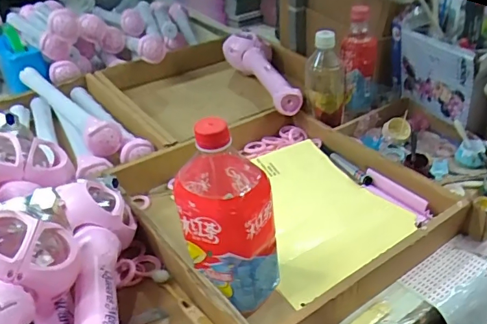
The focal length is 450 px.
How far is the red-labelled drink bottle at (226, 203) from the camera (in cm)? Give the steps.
Opposite edges: (201, 119), (253, 312)
Actual size parallel to the image plane ≈ 21.1 cm
Size in the image = √((253 − 201)² + (312 − 119)²) = 200 px
Depth = focal length × actual size / size in the image = 450 × 21.1 / 200 = 47.5 cm
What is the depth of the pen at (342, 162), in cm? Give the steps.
Opposite edges: (319, 145), (370, 184)
Actual size parallel to the image plane ≈ 10.5 cm
Size in the image = √((370 − 319)² + (184 − 145)²) = 64 px
Depth = focal length × actual size / size in the image = 450 × 10.5 / 64 = 73.8 cm
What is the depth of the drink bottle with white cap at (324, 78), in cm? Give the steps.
Opposite edges: (326, 29), (326, 124)
Actual size parallel to the image plane ≈ 16.3 cm
Size in the image = 124 − 29 = 95 px
Depth = focal length × actual size / size in the image = 450 × 16.3 / 95 = 77.2 cm
